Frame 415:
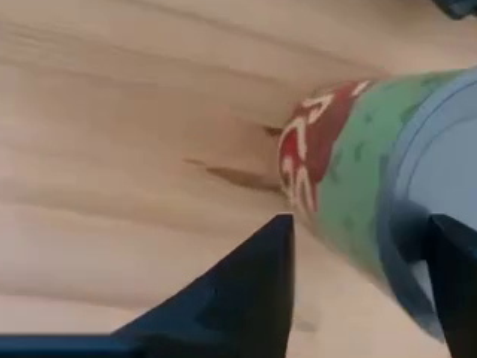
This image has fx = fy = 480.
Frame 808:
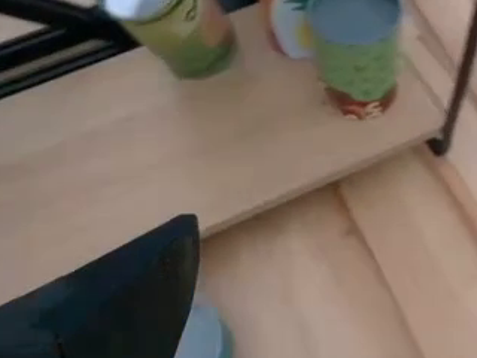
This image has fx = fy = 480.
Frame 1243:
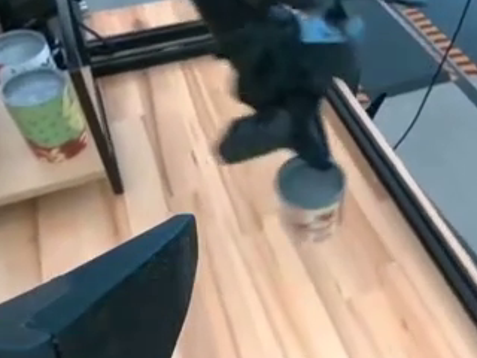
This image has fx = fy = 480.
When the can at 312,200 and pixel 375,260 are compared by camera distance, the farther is pixel 375,260.
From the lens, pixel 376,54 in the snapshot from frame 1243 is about 81.8 inches away.
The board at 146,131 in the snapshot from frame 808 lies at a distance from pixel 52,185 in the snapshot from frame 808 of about 3.1 inches.
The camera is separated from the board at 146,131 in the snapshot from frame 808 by 15.8 inches.
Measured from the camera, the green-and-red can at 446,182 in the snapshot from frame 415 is 4.1 inches away.
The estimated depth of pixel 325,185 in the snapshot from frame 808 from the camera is 15.5 inches.
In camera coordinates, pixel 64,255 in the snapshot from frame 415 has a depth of 6.9 inches.
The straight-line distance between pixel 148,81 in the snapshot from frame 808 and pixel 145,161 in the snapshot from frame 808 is 3.2 inches.
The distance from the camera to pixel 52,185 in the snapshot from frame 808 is 15.6 inches.
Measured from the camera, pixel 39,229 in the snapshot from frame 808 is 15.0 inches away.
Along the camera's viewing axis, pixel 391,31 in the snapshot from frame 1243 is 86.0 inches out.
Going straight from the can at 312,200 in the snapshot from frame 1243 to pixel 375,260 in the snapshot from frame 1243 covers 5.6 inches.
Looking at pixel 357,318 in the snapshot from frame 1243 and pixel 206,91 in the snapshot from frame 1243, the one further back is pixel 206,91 in the snapshot from frame 1243.
